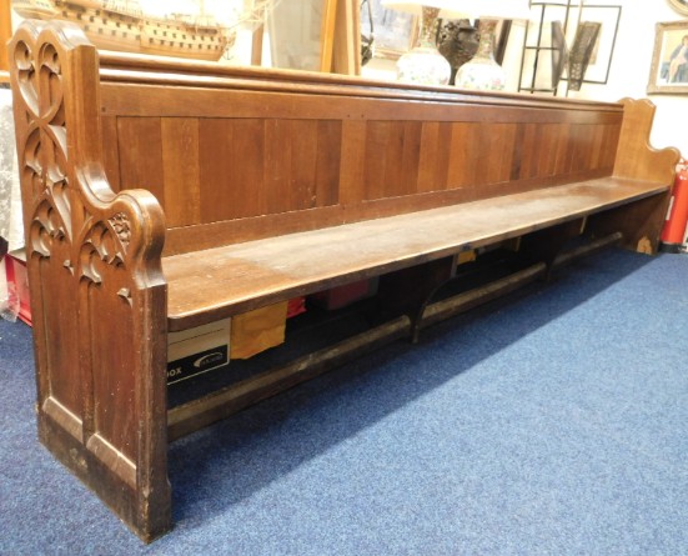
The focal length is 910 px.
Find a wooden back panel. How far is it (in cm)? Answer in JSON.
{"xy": [330, 149], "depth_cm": 436.7}
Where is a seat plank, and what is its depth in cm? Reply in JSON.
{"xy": [368, 249], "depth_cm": 417.3}
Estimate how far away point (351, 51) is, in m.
5.058
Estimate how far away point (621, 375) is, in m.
4.937
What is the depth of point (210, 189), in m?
3.892
